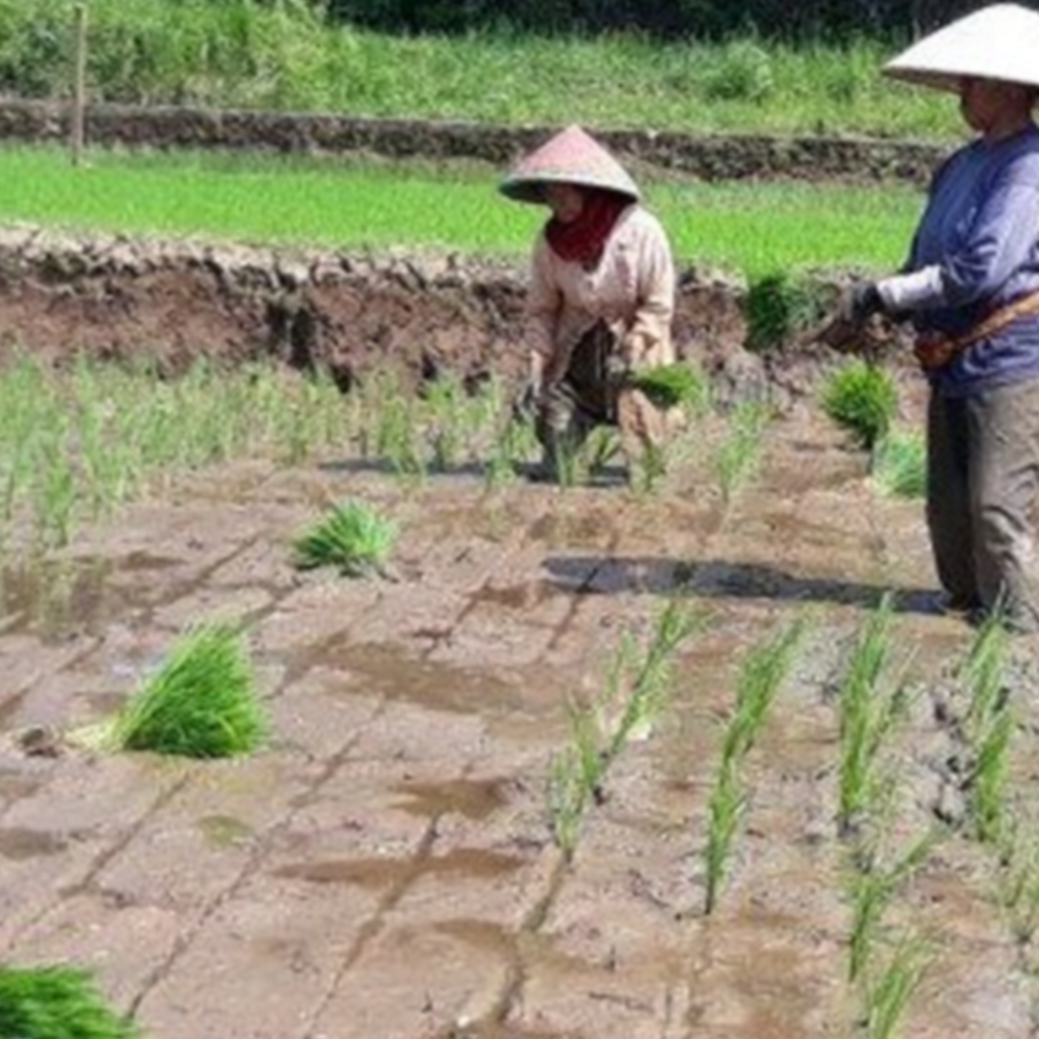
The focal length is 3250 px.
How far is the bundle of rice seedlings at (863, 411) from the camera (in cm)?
948.4
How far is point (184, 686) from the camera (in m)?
5.309
